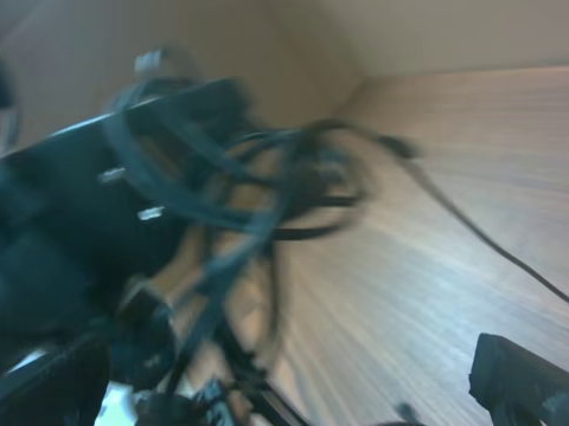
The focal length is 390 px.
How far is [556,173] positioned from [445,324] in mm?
242

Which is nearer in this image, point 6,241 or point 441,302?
point 6,241

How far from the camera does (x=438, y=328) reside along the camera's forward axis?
1.466 ft

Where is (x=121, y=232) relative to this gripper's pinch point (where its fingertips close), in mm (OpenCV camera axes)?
(-67, -27, 57)

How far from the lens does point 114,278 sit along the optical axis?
15.4 centimetres

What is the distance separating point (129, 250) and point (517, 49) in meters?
0.727

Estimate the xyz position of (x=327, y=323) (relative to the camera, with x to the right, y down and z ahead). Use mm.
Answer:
(64, 163, 565)

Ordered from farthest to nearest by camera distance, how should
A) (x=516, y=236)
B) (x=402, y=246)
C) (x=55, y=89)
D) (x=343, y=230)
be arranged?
1. (x=55, y=89)
2. (x=343, y=230)
3. (x=402, y=246)
4. (x=516, y=236)

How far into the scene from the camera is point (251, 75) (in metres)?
0.927

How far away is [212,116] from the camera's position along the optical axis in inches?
6.24

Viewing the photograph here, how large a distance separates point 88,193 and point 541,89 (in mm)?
675

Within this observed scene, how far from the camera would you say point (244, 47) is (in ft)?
2.968

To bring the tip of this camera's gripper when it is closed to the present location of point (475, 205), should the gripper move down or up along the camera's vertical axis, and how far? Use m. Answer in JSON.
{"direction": "up", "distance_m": 0.045}

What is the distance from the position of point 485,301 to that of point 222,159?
39.0 cm

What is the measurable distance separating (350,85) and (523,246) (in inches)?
27.66

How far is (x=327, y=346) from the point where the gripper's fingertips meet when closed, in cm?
47.3

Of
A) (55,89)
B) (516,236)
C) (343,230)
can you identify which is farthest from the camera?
(55,89)

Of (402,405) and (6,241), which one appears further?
(402,405)

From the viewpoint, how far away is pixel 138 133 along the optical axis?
5.82 inches

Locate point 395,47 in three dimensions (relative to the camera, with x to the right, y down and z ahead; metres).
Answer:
(0.251, -0.373, 0.854)

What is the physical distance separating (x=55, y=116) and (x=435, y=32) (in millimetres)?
799

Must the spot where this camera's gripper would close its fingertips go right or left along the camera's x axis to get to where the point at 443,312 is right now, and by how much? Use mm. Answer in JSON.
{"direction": "right", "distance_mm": 189}

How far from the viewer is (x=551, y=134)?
517mm

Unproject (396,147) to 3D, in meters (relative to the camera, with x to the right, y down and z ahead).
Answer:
(0.219, -0.128, 0.742)

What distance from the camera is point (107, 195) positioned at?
148 millimetres

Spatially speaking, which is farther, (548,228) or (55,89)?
(55,89)

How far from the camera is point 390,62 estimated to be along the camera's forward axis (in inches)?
35.66
